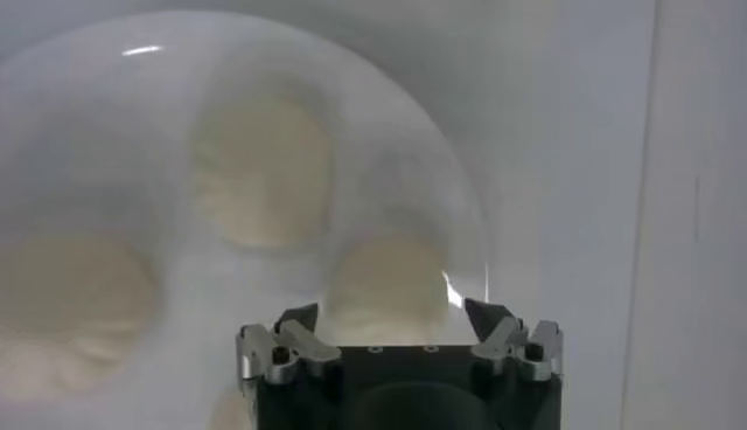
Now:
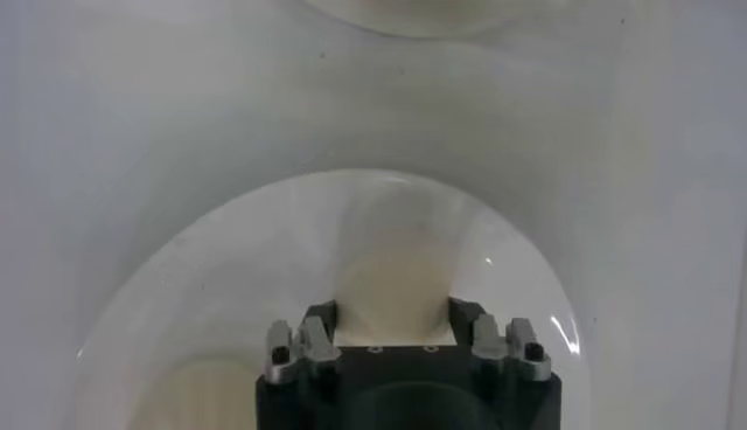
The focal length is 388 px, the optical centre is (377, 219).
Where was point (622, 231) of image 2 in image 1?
[526, 114]
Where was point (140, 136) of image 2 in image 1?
out of view
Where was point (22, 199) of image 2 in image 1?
out of view
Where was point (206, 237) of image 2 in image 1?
[35, 88]
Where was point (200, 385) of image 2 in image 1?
[53, 261]
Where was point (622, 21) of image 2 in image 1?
out of view
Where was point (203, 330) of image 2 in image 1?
[51, 200]
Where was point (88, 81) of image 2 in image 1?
out of view
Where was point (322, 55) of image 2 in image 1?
out of view
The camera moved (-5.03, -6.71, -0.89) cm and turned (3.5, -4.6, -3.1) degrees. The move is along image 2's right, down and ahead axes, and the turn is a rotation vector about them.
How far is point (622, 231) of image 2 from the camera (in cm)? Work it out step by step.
Match in image 1: (526, 114)
Lens distortion: small
Without the rotation = (526, 114) rotated by (-3.5, 4.6, 3.1) degrees = (566, 145)
Parallax in y = 145 − 231 = -86 px
Pixels from centre = 145 − 219 = -74 px
Depth = (focal length × move down − pixels from centre × move ahead) / parallax = (388 × (-6.71) − (-74) × (-0.89)) / (-86) = (-2603.48 − 65.86) / (-86) = -2669.34 / (-86) = 31.0 cm
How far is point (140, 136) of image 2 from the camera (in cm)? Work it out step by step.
Match in image 1: out of view, so can't triangulate
Depth by eye ≈ 21.5 cm
